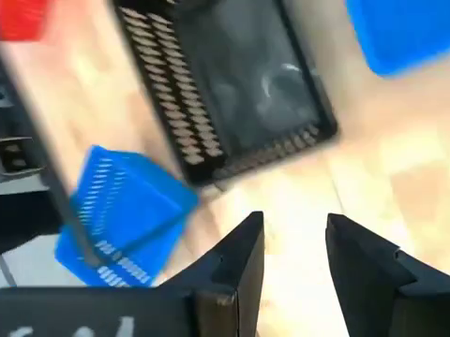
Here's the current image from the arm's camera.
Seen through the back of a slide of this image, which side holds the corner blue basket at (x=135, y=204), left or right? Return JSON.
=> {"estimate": "right"}
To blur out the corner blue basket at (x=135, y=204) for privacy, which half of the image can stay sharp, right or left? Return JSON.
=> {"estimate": "right"}
